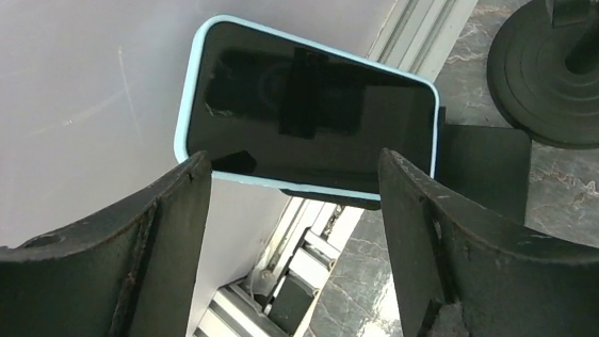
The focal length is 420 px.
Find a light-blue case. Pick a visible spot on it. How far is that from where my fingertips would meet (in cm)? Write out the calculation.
Where the fingertips would meet: at (295, 161), depth ≈ 14.9 cm
Light-blue case: at (305, 112), depth ≈ 21.7 cm
Ahead = object depth - fingertip depth = 21.7 - 14.9 = 6.8 cm
Right of the fingertips ≈ 0.4 cm
Down from the fingertips ≈ -1.7 cm
Straight-line distance = √(ahead² + right² + down²) = √(6.8² + 0.4² + (-1.7)²) = 7.0 cm
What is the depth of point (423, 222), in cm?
9.6
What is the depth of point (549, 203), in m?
0.285
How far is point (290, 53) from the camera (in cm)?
21.7
